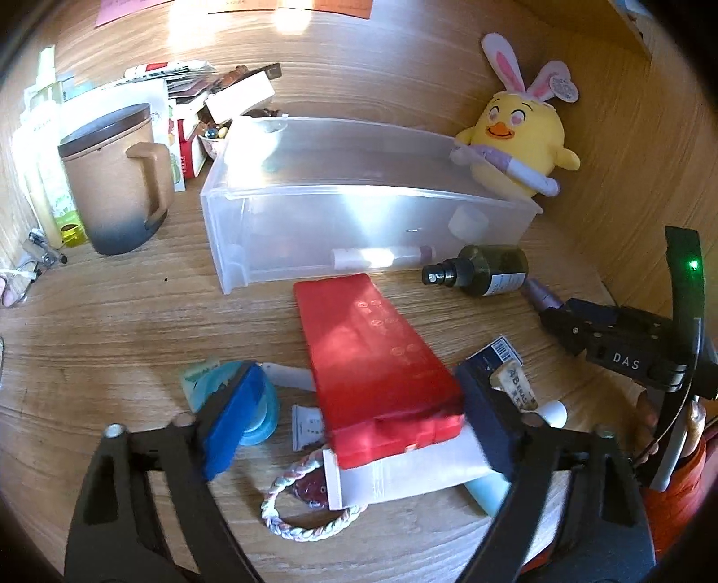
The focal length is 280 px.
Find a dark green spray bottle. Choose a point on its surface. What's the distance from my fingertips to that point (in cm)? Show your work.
Where the fingertips would meet: pixel (358, 361), depth ≈ 13.1 cm
Dark green spray bottle: pixel (489, 269), depth ≈ 18.6 cm
Forward = object depth − fingertip depth = 18.6 − 13.1 = 5.5 cm
Right of the fingertips ≈ 9.6 cm
Down from the fingertips ≈ -5.0 cm
Distance = √(forward² + right² + down²) = √(5.5² + 9.6² + (-5.0)²) = 12.1 cm
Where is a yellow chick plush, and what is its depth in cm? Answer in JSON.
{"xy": [521, 139], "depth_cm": 28.2}
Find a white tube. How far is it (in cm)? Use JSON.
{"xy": [404, 476], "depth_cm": 10.0}
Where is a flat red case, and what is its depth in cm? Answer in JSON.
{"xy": [373, 359], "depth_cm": 11.7}
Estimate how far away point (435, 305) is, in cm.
20.0
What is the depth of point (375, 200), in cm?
15.2
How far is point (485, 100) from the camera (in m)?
0.354
